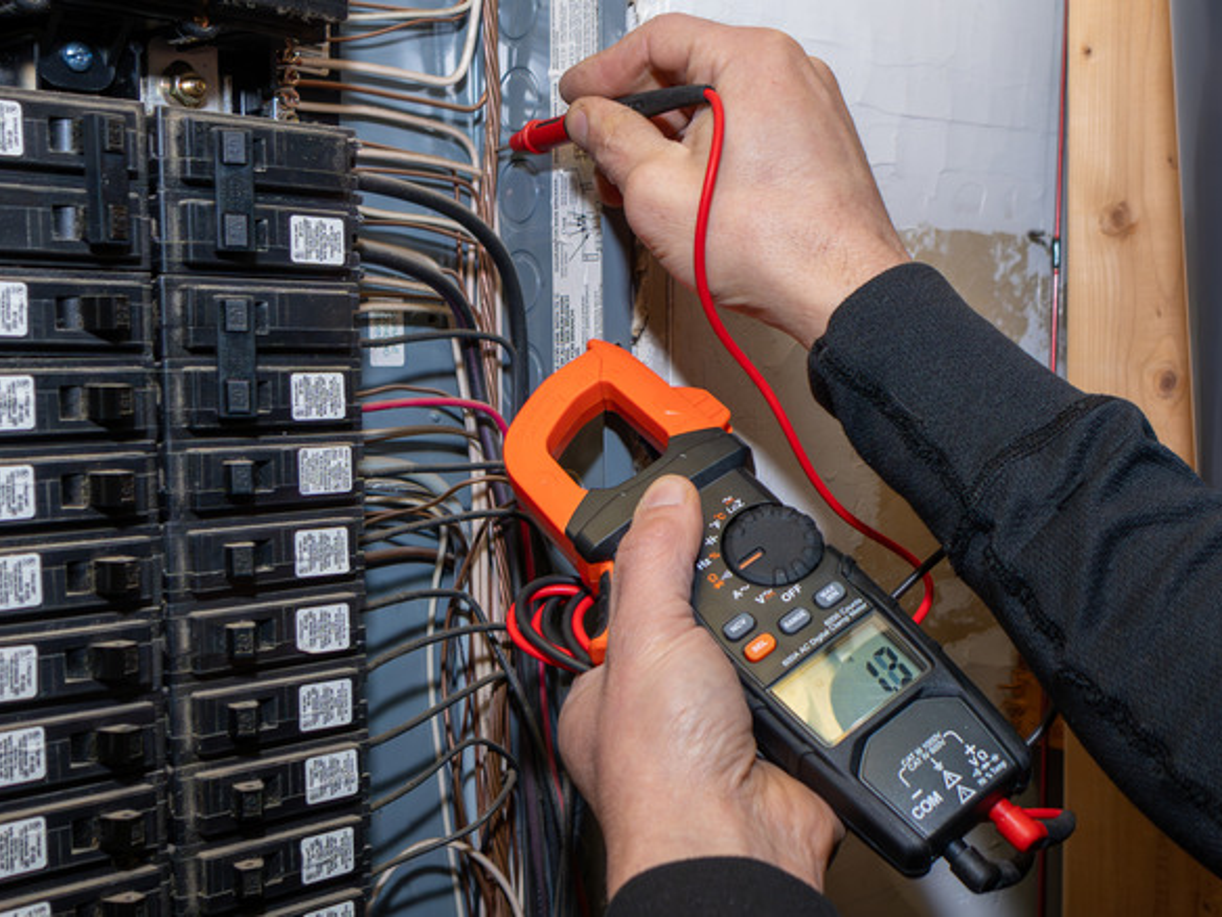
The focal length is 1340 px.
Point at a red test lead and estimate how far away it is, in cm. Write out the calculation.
Pixel: (635, 101)
Endpoints: (507, 143), (708, 86)
Span in pixels = √((708 − 507)² + (143 − 86)²) = 209 px
Real span ≈ 8.5 cm
Depth = focal length × real span ÷ span in pixels = 1340 × 8.5 ÷ 209 = 54.5 cm
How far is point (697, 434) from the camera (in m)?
0.514
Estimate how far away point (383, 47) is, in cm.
56.3
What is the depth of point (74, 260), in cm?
43.1
